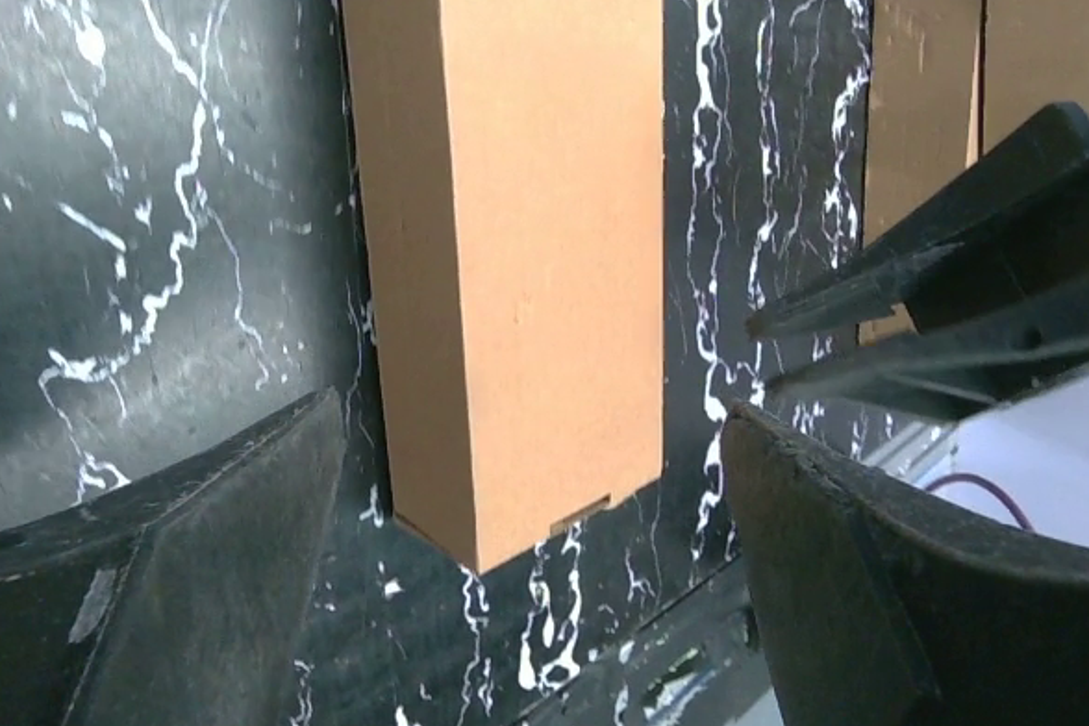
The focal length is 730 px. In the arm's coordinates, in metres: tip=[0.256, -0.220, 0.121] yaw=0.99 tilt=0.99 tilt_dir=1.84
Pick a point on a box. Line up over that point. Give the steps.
Box: at (506, 58)
Going straight down, the gripper lands at: (287, 335)
Gap right in the image ≈ 0.040 m
Gap up in the image ≈ 0.079 m
Image right, in the arm's axes = (cos(yaw), sin(yaw)) = (cos(0.99), sin(0.99)) = (0.549, 0.836)
Image up, in the arm's axes = (-sin(yaw), cos(yaw)) = (-0.836, 0.549)
Move = gap right × image right + gap up × image up = 0.040 × (0.549, 0.836) + 0.079 × (-0.836, 0.549) = (-0.044, 0.077) m
New position = tip + move = (0.256, -0.220) + (-0.044, 0.077) = (0.212, -0.143) m
Length of the move = √((-0.044)² + 0.077²) = 0.089 m
Already lined up (within 0.02 m)? 0.089 ≥ 0.02, so no
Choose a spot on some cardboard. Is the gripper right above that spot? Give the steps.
Cardboard: at (926, 25)
Going straight down, the gripper lands at: (287, 335)
Gap right in the image ≈ 0.404 m
Gap up in the image ≈ 0.143 m
Image right, in the arm's axes = (cos(yaw), sin(yaw)) = (cos(0.99), sin(0.99)) = (0.549, 0.836)
Image up, in the arm's axes = (-sin(yaw), cos(yaw)) = (-0.836, 0.549)
Move = gap right × image right + gap up × image up = 0.404 × (0.549, 0.836) + 0.143 × (-0.836, 0.549) = (0.102, 0.416) m
New position = tip + move = (0.256, -0.220) + (0.102, 0.416) = (0.358, 0.196) m
Length of the move = √(0.102² + 0.416²) = 0.428 m
Lined up (within 0.02 m)? 0.428 ≥ 0.02, so no
